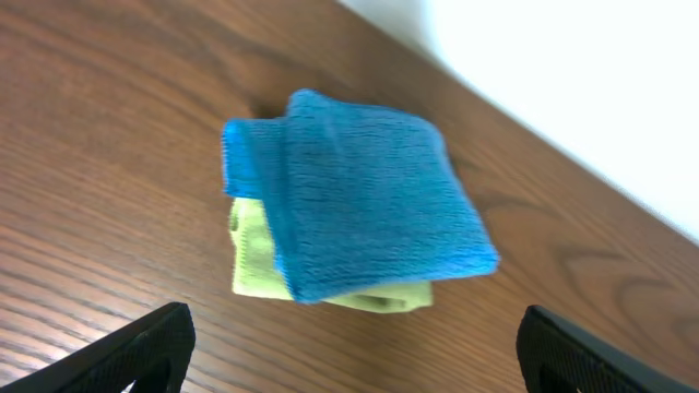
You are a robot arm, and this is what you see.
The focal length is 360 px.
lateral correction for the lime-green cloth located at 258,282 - Left.
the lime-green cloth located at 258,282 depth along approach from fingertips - 11 cm.
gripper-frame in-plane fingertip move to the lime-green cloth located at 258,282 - Left by 6 cm, down by 7 cm.
